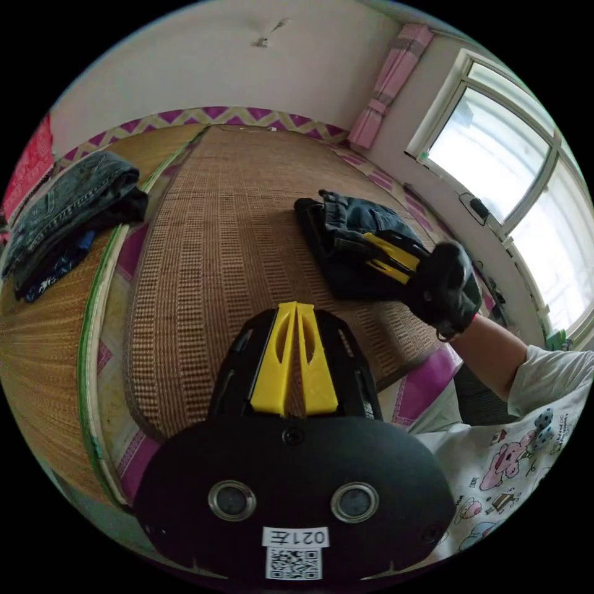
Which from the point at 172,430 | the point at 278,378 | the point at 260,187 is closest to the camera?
the point at 278,378

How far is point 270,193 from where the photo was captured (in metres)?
0.409

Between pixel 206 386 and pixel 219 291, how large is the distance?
0.131 meters

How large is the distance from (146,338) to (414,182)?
188.7cm

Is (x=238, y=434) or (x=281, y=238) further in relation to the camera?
(x=281, y=238)

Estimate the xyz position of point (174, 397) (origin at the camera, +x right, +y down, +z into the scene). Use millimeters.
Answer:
(-145, 110, 151)

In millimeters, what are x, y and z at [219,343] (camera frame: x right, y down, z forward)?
(-100, 52, 201)

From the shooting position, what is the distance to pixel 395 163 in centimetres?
118.5

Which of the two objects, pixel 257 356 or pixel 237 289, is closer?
pixel 257 356

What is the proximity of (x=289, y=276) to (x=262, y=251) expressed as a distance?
0.223ft

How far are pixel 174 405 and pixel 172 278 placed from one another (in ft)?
0.581

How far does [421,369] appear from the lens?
271 millimetres

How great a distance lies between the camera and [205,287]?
0.758 ft

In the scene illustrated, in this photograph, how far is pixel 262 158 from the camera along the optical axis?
55.8 centimetres

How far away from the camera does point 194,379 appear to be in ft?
0.557

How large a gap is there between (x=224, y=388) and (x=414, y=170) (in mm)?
1898

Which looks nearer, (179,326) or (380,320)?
(179,326)

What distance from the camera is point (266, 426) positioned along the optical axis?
0.159 ft

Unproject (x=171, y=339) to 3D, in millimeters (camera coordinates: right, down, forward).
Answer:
(-163, 47, 181)

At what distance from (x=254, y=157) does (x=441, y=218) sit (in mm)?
1366

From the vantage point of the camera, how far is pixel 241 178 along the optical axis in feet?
1.375

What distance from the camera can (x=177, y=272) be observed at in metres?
0.227

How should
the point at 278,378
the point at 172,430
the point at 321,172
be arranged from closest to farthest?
1. the point at 278,378
2. the point at 172,430
3. the point at 321,172
